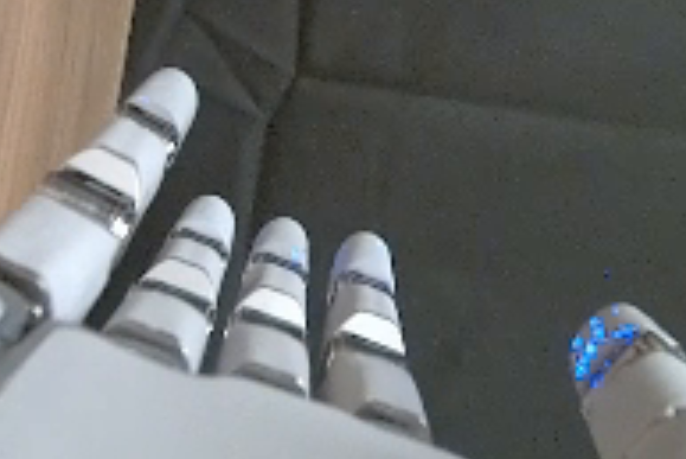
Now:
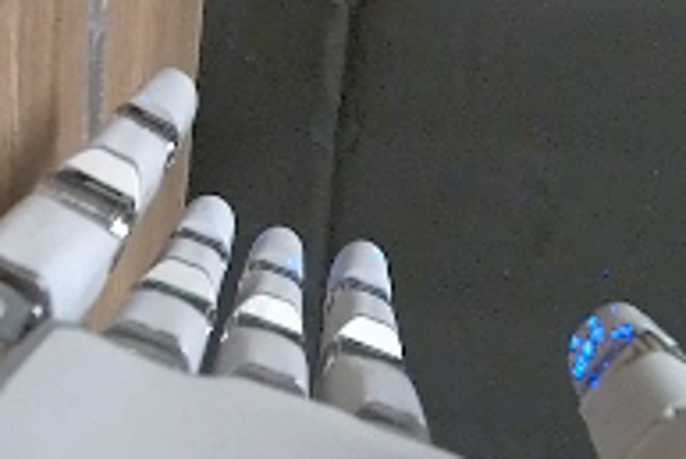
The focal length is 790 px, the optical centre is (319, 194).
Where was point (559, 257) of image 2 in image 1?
[469, 385]
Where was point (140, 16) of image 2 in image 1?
[9, 124]
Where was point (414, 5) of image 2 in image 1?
[330, 123]
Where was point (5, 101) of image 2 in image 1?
out of view
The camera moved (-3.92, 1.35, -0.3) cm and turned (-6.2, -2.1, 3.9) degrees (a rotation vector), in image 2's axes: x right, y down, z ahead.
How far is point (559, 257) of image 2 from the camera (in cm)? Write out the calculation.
Same point in image 1: (469, 385)
Lens distortion: small, but non-square pixels can throw off triangulation
Estimated depth ≈ 55.7 cm
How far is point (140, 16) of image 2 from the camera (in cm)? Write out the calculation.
Same point in image 1: (9, 124)
Lens distortion: small, but non-square pixels can throw off triangulation
Estimated depth ≈ 29.4 cm
